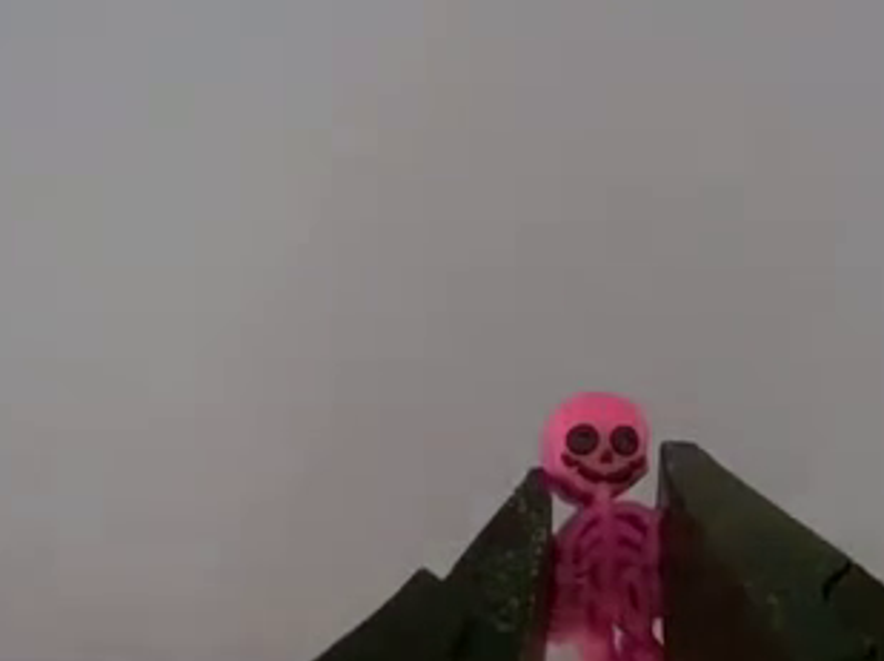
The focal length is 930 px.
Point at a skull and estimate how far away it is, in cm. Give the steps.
Pixel: (593, 442)
Endpoints: (595, 393), (595, 502)
Size in pixels = 502 − 393 = 109 px
Real size ≈ 1.2 cm
Depth = focal length × real size ÷ size in pixels = 930 × 1.2 ÷ 109 = 10.2 cm
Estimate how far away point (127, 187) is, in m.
0.206
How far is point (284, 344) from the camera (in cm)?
20.9
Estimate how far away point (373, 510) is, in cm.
21.2
